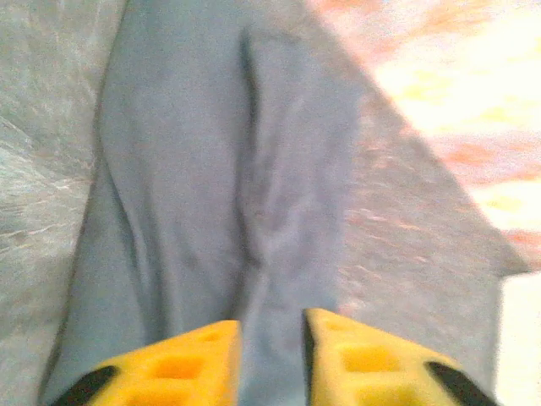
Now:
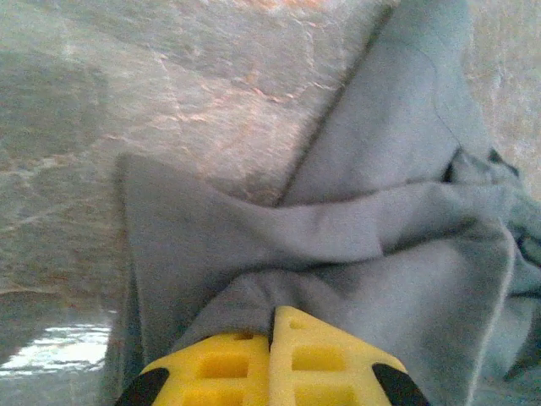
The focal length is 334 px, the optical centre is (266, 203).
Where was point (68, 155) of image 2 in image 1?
out of view
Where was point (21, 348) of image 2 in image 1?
out of view
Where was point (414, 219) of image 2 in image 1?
out of view
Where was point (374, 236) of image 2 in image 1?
out of view
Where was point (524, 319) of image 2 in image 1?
out of view
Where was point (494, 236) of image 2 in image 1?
out of view
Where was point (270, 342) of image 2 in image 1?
on the gripper
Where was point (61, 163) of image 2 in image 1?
out of view
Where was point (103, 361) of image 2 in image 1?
out of view
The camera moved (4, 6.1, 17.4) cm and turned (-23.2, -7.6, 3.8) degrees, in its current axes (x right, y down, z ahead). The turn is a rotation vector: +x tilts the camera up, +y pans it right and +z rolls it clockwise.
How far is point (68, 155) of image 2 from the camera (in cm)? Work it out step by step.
Match in image 1: out of view, so can't triangulate
Depth ≈ 8.2 cm
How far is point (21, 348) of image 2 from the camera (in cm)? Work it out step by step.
Match in image 1: out of view, so can't triangulate
Depth ≈ 8.6 cm
